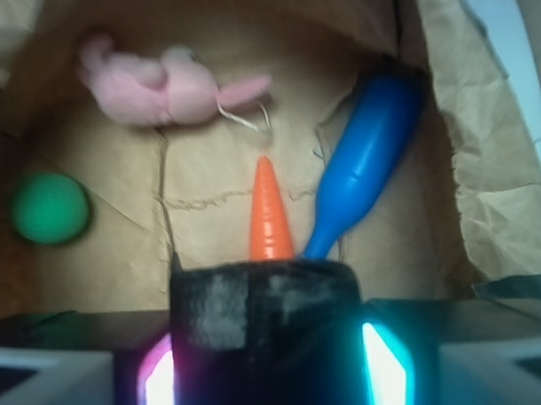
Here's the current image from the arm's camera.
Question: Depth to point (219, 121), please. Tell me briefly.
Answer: Point (219, 121) sits about 20.1 centimeters away.

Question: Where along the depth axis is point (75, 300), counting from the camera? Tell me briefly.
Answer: Depth: 19.7 centimeters.

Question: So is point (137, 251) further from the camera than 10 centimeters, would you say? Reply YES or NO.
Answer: YES

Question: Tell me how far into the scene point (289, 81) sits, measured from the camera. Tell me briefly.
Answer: I'd estimate 19.9 centimeters.

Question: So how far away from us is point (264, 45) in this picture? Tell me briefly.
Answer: I'd estimate 19.1 centimeters.

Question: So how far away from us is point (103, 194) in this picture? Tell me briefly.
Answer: Maybe 19.8 centimeters.

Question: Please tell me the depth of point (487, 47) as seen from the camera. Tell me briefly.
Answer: I'd estimate 8.6 centimeters.

